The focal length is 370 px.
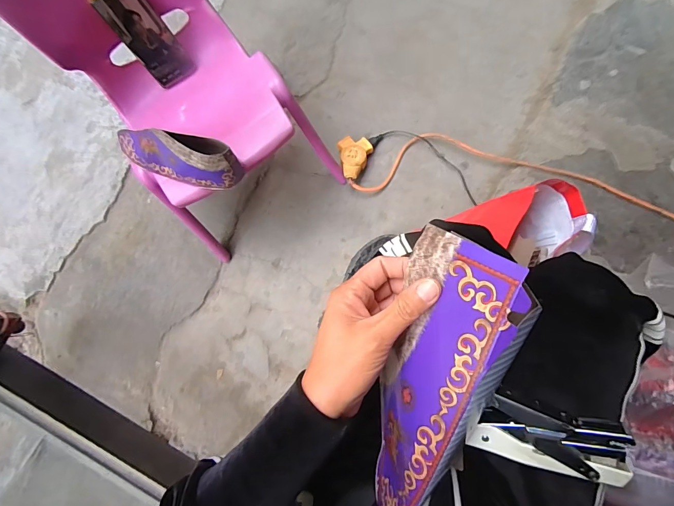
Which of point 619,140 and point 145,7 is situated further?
point 619,140

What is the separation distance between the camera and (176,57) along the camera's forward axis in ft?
2.214

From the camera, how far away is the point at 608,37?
0.779 m

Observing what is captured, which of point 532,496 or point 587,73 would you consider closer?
point 532,496

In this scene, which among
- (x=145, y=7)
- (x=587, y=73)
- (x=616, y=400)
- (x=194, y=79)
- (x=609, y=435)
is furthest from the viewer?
(x=587, y=73)

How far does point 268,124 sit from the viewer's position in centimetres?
64.8

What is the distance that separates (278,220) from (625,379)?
0.705 metres

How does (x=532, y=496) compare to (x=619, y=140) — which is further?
(x=619, y=140)

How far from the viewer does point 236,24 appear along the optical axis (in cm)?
93.3

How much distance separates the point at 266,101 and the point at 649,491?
2.719 ft

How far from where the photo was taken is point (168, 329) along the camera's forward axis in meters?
0.884

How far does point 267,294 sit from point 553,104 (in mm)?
757

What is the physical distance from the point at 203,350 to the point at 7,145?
0.700 metres

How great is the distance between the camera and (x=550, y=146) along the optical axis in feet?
2.566

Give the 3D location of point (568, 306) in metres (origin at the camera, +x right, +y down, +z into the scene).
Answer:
(0.196, 0.045, 0.300)

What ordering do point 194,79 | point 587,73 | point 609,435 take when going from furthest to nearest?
point 587,73
point 194,79
point 609,435

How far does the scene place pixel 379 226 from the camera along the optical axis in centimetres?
83.5

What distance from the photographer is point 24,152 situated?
3.135 ft

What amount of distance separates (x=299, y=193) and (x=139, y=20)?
41.1 centimetres

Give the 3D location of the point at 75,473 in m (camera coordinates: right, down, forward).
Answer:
(-0.584, 0.495, 0.855)

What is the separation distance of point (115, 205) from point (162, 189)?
37.6cm

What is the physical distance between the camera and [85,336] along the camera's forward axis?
92.1 centimetres

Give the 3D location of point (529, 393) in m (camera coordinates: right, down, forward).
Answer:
(0.170, 0.124, 0.314)
